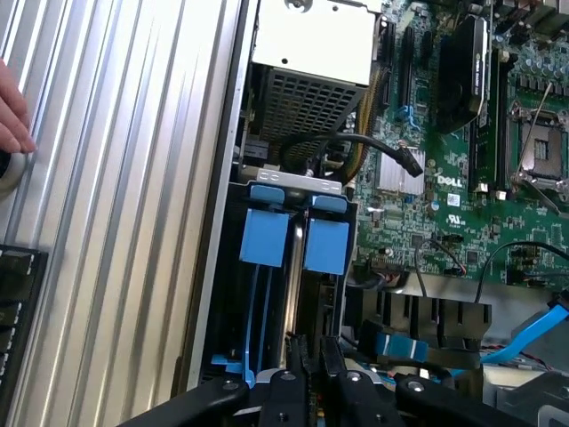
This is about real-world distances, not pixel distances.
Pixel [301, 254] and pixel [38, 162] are 27.0 centimeters apart.
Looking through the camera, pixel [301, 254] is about 17.7 centimeters away.
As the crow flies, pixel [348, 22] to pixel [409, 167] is 11.4 centimeters.
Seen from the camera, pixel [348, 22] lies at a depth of 18.3 centimeters.
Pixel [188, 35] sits 34.6 centimeters from the camera.
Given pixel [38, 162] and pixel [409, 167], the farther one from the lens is pixel [38, 162].
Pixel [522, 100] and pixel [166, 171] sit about 37.0 centimeters from each other.
